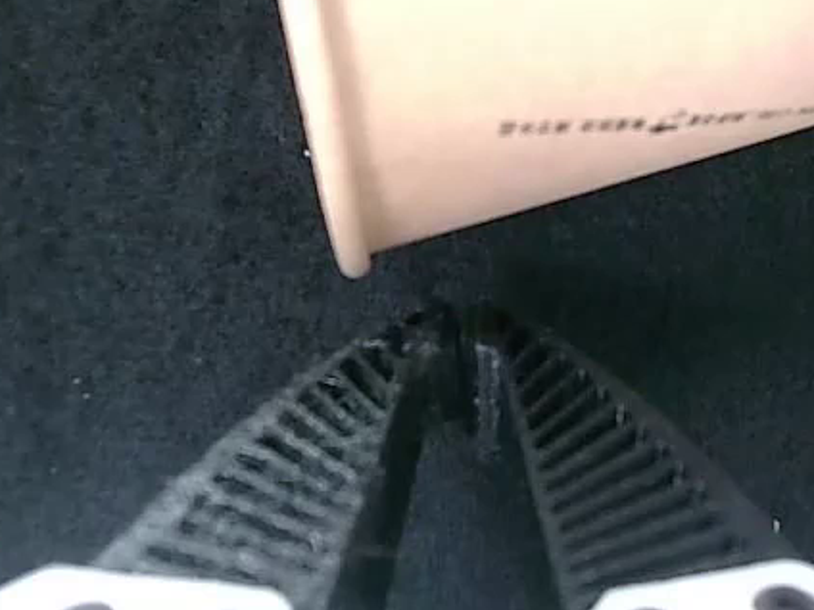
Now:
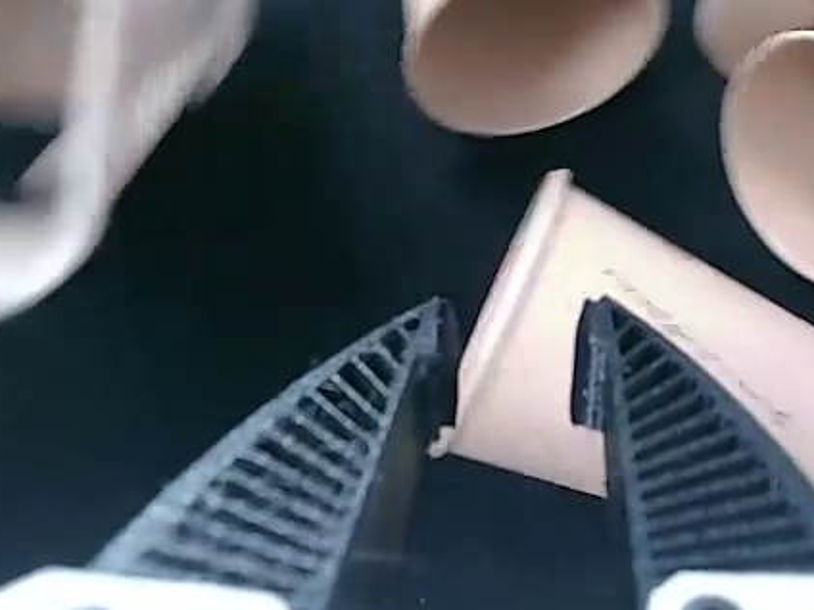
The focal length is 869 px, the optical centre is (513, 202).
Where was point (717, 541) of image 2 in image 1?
on the gripper
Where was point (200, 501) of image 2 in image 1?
on the gripper
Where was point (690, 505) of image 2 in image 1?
on the gripper
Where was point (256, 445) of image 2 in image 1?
on the gripper
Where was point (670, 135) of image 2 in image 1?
out of view
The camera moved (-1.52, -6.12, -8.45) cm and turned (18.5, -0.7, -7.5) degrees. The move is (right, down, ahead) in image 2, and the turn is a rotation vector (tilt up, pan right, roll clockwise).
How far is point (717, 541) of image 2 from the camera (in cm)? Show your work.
In image 1: it moves with the camera, so can't triangulate
Depth ≈ 8.7 cm
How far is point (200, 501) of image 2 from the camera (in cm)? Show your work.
In image 1: it moves with the camera, so can't triangulate
Depth ≈ 9.1 cm
